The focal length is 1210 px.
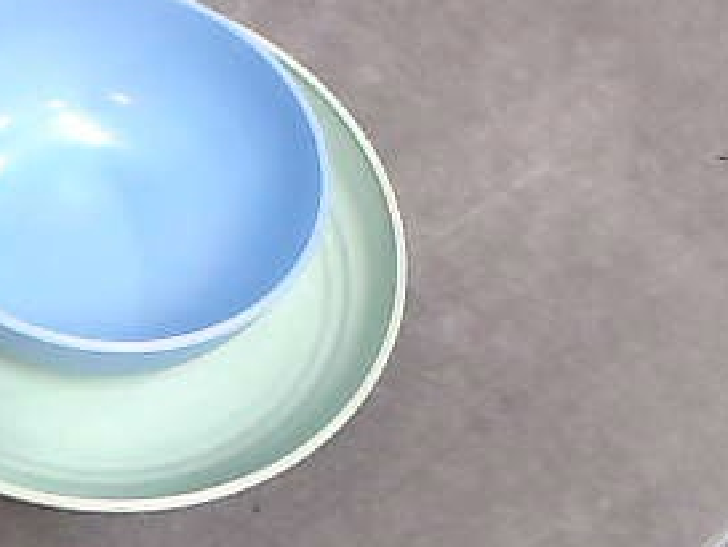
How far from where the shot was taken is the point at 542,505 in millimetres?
404

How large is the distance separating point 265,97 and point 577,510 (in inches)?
6.80

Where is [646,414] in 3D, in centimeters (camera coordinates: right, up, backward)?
(9.9, -5.0, -43.6)

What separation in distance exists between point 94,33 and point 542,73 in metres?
0.194

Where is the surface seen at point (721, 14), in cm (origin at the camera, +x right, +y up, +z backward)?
(15.6, 11.3, -56.6)

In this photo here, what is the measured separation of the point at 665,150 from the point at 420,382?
6.39 inches

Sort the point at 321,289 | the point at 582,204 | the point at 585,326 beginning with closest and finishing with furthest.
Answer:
1. the point at 321,289
2. the point at 585,326
3. the point at 582,204

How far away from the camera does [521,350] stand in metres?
0.435

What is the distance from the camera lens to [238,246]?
1.311 feet

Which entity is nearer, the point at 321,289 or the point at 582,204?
the point at 321,289

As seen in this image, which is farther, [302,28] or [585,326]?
[302,28]

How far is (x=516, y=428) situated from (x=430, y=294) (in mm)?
57

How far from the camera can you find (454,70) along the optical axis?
0.498 metres

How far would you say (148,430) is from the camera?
0.372 meters

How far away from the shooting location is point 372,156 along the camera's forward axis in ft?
1.436

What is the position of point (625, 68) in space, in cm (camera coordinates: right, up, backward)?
(10.8, 8.5, -52.8)

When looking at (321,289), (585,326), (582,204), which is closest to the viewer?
(321,289)

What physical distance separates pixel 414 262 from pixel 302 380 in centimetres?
7.3

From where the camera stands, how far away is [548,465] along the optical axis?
16.26 inches

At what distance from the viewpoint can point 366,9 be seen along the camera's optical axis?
0.502 meters

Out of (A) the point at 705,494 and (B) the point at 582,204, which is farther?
(B) the point at 582,204

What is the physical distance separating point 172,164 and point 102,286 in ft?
0.177

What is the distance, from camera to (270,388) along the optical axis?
15.37 inches
